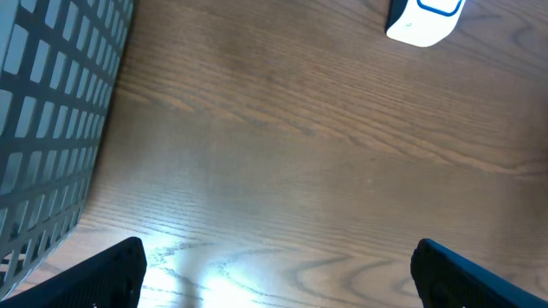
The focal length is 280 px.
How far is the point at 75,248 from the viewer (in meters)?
0.372

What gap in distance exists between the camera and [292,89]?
1.406 ft

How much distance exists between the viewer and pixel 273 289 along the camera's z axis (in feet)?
1.403

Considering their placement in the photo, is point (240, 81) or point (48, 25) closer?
point (48, 25)

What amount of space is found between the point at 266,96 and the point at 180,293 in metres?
0.312

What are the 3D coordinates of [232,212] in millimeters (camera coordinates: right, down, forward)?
(-61, 86, 414)

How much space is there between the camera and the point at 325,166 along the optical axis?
442mm

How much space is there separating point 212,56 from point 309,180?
23.3cm

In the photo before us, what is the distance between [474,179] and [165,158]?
1.732ft

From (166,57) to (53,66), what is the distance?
0.214 meters

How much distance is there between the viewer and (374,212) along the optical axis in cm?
46.1

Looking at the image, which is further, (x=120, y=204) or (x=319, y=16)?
(x=319, y=16)

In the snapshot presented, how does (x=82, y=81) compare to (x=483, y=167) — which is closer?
(x=82, y=81)

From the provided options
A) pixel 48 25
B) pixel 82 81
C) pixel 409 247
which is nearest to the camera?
pixel 48 25

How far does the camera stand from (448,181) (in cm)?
49.0

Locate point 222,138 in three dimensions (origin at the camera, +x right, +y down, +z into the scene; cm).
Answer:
(-7.5, -2.2, 40.9)

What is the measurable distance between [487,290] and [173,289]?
1.373 ft

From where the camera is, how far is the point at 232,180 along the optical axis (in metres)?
0.413

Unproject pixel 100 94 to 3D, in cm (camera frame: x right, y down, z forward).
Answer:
(-18.3, -6.3, 29.8)

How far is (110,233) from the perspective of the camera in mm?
380

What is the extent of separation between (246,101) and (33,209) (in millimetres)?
275

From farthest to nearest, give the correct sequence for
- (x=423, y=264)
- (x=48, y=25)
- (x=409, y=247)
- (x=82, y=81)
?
(x=409, y=247) > (x=82, y=81) > (x=48, y=25) > (x=423, y=264)

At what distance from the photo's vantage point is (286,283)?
43.2 centimetres
